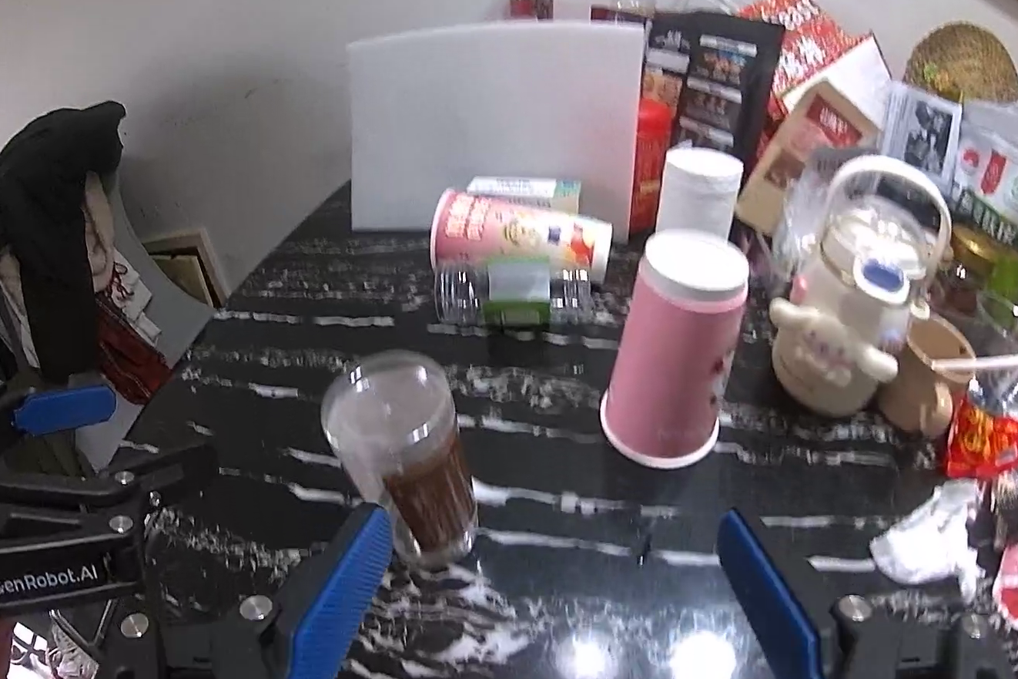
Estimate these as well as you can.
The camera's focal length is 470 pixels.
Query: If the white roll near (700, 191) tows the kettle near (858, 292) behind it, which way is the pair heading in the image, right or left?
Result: Left.
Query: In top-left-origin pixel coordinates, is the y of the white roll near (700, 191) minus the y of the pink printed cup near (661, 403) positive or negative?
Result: Negative.
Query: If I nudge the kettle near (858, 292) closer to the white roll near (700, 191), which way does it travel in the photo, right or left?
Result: Left.
